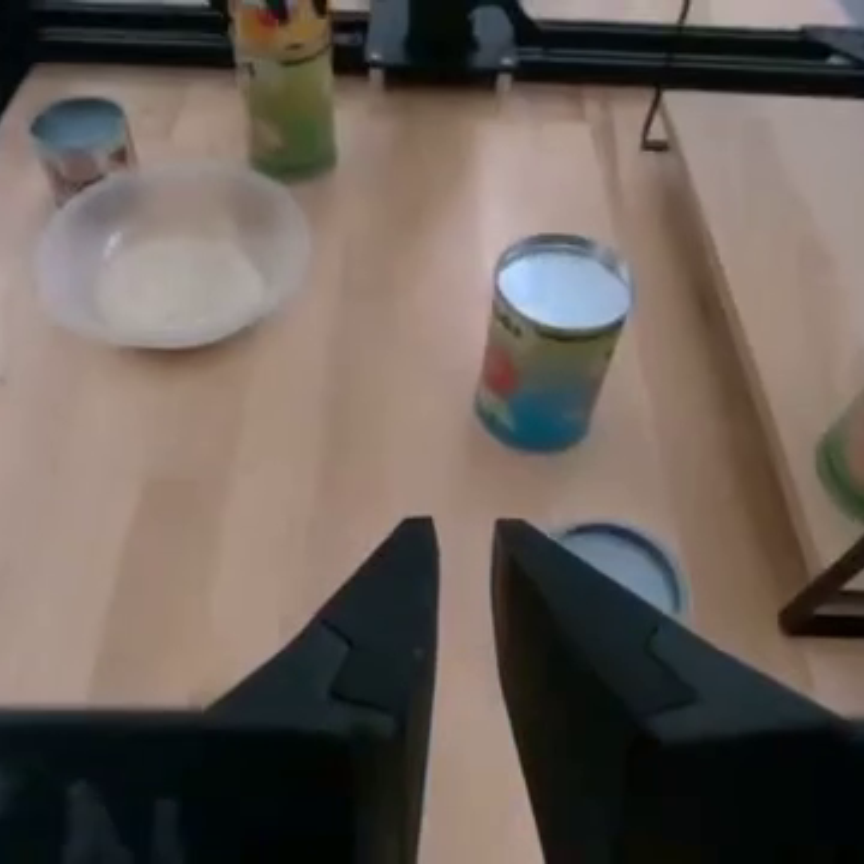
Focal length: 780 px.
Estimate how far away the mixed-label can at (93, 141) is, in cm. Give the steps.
Actual span ≈ 5.6 cm
Opposite edges: (42, 159), (126, 130)
Span in the image = √((126 - 42)² + (159 - 130)²) = 89 px
Distance = focal length · actual span / span in the image = 780 · 5.6 / 89 = 49.1 cm
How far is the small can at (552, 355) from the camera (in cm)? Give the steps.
Actual span ≈ 11.3 cm
Opposite edges: (538, 449), (571, 235)
Span in the image = √((571 - 538)² + (449 - 235)²) = 217 px
Distance = focal length · actual span / span in the image = 780 · 11.3 / 217 = 40.6 cm
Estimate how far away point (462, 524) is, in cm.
40.3
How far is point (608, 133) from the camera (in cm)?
61.8
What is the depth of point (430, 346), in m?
0.477
